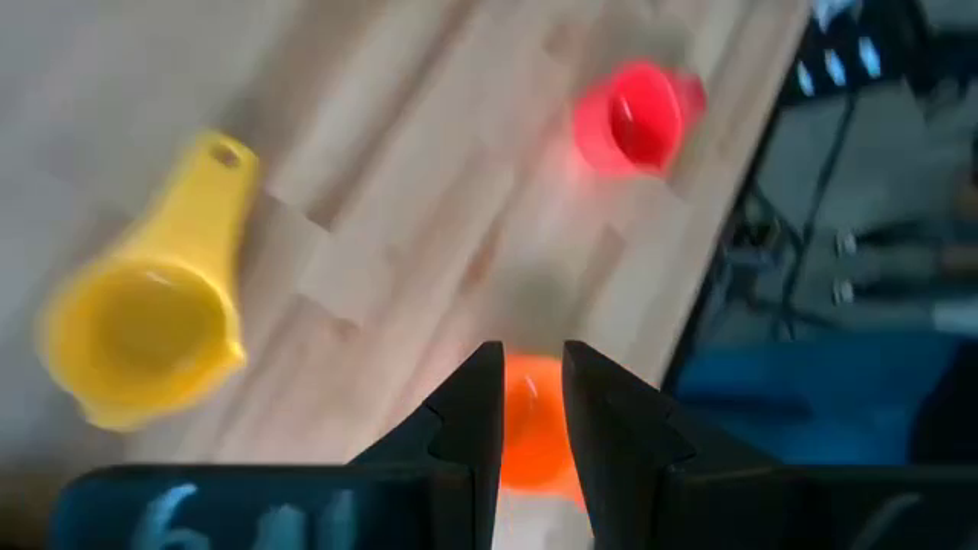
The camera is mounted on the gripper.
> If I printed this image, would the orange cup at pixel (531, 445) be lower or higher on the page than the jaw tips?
Lower
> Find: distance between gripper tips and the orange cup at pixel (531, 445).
26.2 cm
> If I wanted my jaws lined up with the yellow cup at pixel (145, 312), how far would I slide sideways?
Left by 18.7 cm
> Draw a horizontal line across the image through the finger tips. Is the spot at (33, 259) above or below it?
Above
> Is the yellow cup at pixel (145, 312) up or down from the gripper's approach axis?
Down
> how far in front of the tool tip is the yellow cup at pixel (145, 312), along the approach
13.1 cm
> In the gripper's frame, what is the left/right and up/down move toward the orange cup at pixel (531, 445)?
Right by 1.7 cm / down by 17.5 cm
